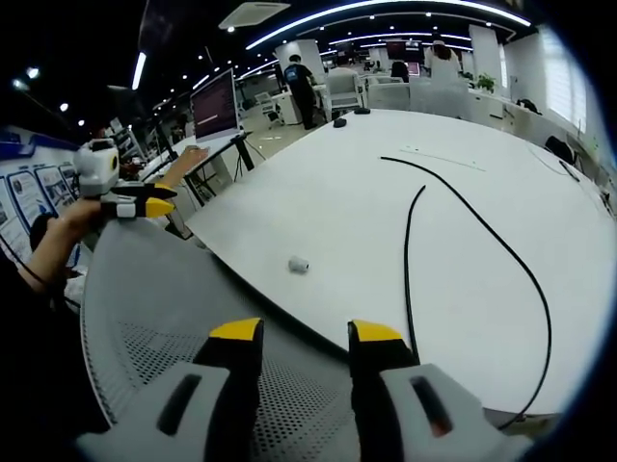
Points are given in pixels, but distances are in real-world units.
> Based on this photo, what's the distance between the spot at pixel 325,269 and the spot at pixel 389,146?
19.5 inches.
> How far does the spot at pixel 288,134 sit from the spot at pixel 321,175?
140.7 inches.
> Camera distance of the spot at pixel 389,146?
23.1 inches.
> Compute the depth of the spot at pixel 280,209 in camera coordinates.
18.5 inches.
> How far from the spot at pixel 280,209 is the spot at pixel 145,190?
11.8 inches.
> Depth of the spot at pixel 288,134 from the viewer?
142.1 inches.
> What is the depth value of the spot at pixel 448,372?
6.1 inches.
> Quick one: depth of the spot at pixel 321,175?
21.1 inches.
